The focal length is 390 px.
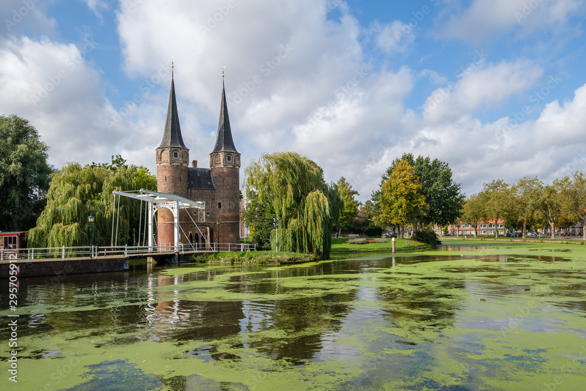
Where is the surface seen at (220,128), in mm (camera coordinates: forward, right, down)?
(41469, -7790, -7195)

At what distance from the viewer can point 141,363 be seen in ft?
21.1

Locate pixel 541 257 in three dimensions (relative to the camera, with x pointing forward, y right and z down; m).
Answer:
(27.33, 17.46, 4.37)

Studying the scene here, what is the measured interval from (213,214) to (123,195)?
1257cm

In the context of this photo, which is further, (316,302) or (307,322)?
(316,302)

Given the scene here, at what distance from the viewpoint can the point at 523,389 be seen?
520cm

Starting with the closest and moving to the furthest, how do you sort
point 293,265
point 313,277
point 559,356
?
point 559,356 → point 313,277 → point 293,265

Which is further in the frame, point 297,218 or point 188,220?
point 188,220

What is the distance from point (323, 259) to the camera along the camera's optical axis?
29.1 metres

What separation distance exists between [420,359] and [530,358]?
5.96 feet

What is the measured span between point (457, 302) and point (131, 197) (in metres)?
24.6

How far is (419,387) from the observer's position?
5.29m

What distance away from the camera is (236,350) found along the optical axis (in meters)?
7.00

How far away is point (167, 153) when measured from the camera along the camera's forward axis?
37.4m

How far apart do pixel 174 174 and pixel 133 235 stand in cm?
776

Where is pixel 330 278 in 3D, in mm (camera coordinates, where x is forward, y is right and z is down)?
(17703, 1696, 3766)

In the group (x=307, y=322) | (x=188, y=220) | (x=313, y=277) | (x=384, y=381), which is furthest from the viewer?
(x=188, y=220)

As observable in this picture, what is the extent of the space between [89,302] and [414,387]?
10.9 m

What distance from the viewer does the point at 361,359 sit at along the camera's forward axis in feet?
21.1

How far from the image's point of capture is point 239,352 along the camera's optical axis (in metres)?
6.87

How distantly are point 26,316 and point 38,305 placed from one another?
189 cm

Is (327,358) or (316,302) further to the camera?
(316,302)

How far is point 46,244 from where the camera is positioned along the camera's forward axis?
24875 mm
